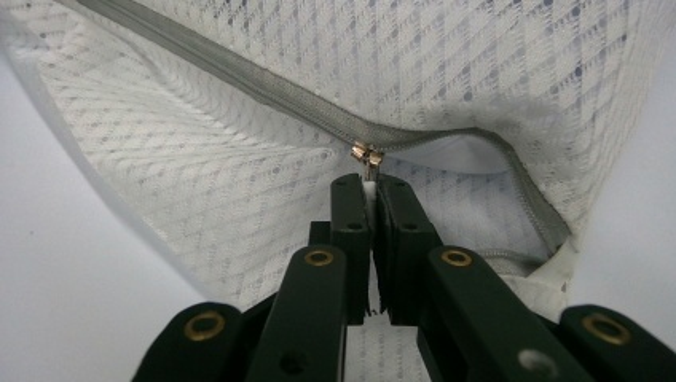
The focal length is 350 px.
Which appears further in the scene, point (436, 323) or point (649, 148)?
point (649, 148)

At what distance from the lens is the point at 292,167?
0.133 m

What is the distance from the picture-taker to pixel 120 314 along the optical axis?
0.130m

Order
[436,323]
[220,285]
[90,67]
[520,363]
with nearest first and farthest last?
1. [520,363]
2. [436,323]
3. [220,285]
4. [90,67]

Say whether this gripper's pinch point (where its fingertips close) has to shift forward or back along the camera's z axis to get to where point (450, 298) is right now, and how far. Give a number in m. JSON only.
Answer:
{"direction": "back", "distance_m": 0.052}

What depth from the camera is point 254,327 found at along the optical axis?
0.208 ft

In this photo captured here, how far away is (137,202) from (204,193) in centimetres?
2.8

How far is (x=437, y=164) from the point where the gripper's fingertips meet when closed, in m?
0.035

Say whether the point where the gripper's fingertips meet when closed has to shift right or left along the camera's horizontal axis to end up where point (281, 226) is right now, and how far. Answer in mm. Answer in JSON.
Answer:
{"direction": "left", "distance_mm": 29}

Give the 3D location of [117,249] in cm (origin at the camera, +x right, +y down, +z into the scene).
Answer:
(-8.8, 2.3, 13.8)

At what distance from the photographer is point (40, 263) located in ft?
0.446

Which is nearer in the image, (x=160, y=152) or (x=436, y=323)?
(x=436, y=323)

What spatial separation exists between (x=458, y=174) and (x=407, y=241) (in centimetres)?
6.5

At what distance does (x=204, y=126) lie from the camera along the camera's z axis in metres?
0.150

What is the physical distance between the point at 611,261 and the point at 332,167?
11.5cm

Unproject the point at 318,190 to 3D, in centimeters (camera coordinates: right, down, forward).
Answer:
(-0.7, 0.0, 13.3)

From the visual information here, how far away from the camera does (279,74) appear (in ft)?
0.403

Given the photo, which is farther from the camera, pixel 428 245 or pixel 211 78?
pixel 211 78

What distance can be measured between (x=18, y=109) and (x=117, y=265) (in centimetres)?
9.3

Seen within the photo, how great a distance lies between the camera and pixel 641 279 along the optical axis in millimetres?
132

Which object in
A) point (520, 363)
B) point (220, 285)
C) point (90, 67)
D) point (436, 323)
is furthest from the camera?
point (90, 67)

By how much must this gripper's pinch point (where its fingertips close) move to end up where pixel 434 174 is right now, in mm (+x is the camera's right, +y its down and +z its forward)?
(28, -13, 20)

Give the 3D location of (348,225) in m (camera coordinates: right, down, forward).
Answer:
(0.003, 0.008, 0.080)

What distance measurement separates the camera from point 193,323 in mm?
58

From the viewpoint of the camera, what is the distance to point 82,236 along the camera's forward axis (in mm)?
139

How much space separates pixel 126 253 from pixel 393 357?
0.357ft

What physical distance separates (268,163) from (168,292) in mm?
63
